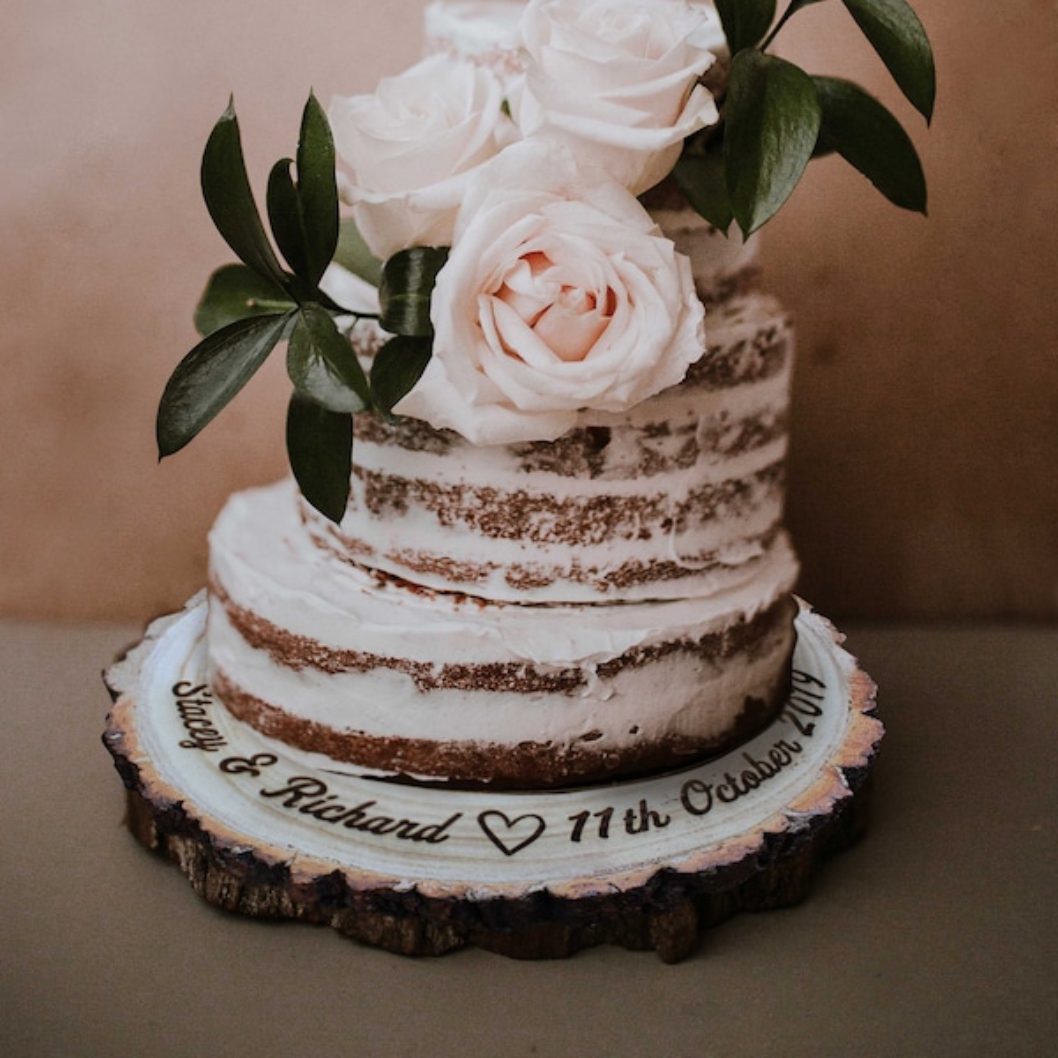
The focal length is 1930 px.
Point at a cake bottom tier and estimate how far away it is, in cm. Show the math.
Pixel: (482, 662)
Opposite edges: (207, 635), (783, 699)
Size in pixels = √((783 − 207)² + (699 − 635)²) = 580 px
Real size ≈ 23.4 cm
Depth = focal length × real size ÷ size in pixels = 1930 × 23.4 ÷ 580 = 77.9 cm
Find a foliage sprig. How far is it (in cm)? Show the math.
Pixel: (295, 311)
Opposite edges: (309, 96), (316, 508)
Size in pixels = √((316 − 309)² + (508 − 96)²) = 412 px
Real size ≈ 15.5 cm
Depth = focal length × real size ÷ size in pixels = 1930 × 15.5 ÷ 412 = 72.6 cm
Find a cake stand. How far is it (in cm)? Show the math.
Pixel: (480, 834)
Opposite edges: (131, 808), (861, 829)
Size in pixels = √((861 − 131)² + (829 − 808)²) = 730 px
Real size ≈ 28.8 cm
Depth = focal length × real size ÷ size in pixels = 1930 × 28.8 ÷ 730 = 76.1 cm
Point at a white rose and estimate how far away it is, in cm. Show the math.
Pixel: (551, 305)
Opposite edges: (469, 439), (625, 189)
Size in pixels = √((625 − 469)² + (439 − 189)²) = 295 px
Real size ≈ 10.6 cm
Depth = focal length × real size ÷ size in pixels = 1930 × 10.6 ÷ 295 = 69.3 cm
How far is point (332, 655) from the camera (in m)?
0.78
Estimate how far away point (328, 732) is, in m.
0.80
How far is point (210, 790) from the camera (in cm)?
78.1
